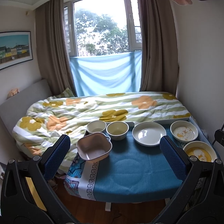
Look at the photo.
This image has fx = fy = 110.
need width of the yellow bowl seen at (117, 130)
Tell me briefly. Close to 110 mm.
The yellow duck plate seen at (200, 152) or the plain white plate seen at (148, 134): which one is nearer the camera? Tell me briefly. The yellow duck plate is closest.
